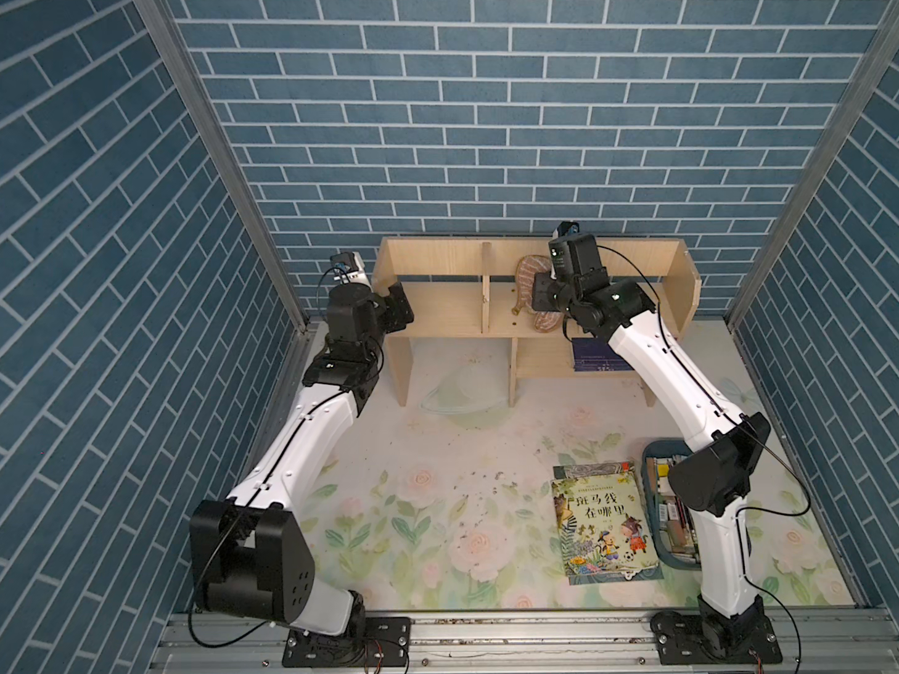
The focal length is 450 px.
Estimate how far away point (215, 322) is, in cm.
88.3
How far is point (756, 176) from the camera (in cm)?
96.9
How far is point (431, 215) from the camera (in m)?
1.030
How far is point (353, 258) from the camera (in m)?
0.697
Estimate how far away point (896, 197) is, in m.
0.763
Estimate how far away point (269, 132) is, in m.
0.888
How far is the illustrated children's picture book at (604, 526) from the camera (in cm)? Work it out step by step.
Opposite edges: (558, 533), (650, 518)
Real size ≈ 17.8 cm
Size in pixels = √((650 - 558)² + (533 - 518)²) = 93 px
Depth = focal length × real size / size in pixels = 450 × 17.8 / 93 = 86.1 cm
